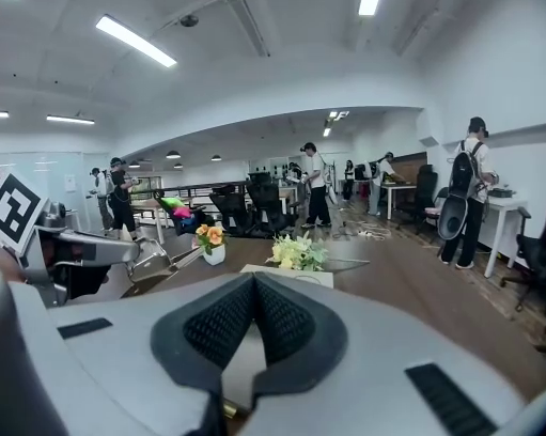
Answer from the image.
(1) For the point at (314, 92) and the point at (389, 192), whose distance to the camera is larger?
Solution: Farther: the point at (389, 192)
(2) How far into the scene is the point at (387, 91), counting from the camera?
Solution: Approximately 1.84m.
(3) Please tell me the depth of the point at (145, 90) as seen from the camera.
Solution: Somewhere near 2.49m.
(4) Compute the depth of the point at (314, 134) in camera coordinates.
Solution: Its depth is about 4.58m.
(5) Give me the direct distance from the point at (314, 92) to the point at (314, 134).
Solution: About 2.59m, straight-line.
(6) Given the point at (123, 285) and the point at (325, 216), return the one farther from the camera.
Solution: The point at (325, 216) sits farther back.
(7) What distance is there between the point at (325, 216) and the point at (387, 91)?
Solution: Somewhere around 2.51m.
